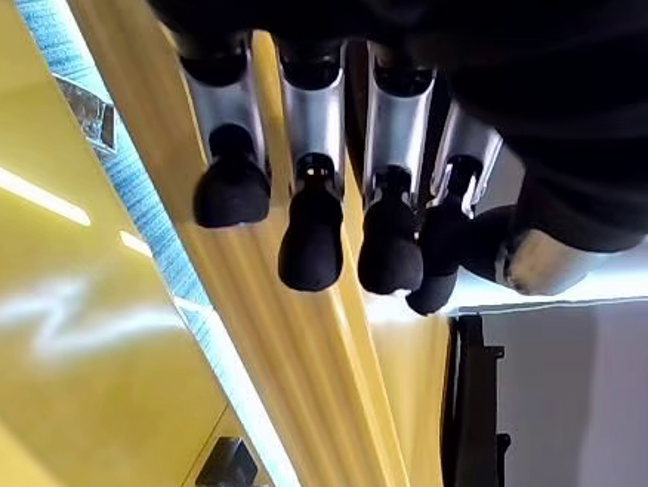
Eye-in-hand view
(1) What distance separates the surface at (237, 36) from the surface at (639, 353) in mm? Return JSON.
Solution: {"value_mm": 1122}
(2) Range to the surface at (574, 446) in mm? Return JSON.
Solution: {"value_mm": 1091}
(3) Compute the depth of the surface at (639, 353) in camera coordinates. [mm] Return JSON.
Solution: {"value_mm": 928}
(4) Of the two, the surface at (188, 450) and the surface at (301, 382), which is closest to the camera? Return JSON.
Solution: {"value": "surface at (301, 382)"}
